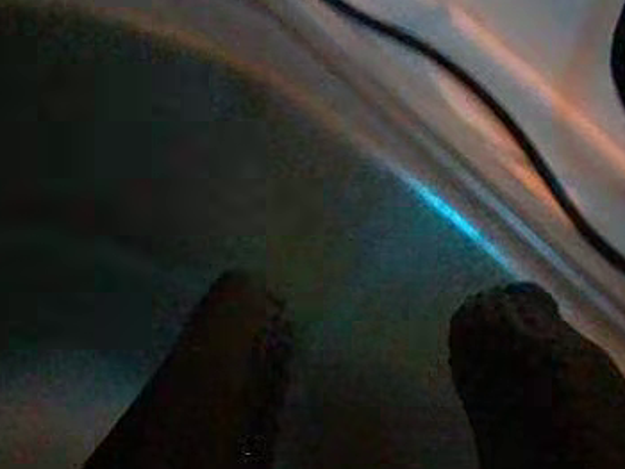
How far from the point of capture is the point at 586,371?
76 millimetres

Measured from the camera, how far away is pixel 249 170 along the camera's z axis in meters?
0.246

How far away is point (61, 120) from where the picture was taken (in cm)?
20.5

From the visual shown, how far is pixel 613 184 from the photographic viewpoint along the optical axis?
1.004 ft

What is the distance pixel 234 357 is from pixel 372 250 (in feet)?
0.600

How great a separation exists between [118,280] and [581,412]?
207 mm

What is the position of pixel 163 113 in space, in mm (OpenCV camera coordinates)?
(-47, -38, 225)

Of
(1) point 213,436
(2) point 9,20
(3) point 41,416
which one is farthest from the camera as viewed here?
(3) point 41,416

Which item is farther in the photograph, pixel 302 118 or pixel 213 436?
pixel 302 118

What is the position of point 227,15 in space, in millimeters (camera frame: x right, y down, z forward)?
(-30, -76, 249)

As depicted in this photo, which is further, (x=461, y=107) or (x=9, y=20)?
(x=461, y=107)

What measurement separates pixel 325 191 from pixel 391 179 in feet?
0.080

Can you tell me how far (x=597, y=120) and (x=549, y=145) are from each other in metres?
0.023

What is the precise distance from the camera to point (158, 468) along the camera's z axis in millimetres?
63

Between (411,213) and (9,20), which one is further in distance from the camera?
(411,213)

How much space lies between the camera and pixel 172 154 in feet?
0.765

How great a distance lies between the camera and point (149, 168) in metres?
0.233

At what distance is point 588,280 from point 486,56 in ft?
0.407

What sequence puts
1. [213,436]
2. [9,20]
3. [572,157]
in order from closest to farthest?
[213,436] < [9,20] < [572,157]

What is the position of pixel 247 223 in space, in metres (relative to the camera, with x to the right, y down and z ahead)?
(-0.023, -0.004, 0.253)

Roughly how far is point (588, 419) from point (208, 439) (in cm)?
3.7

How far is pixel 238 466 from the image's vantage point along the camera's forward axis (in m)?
0.067

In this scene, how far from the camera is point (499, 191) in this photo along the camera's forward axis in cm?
27.4
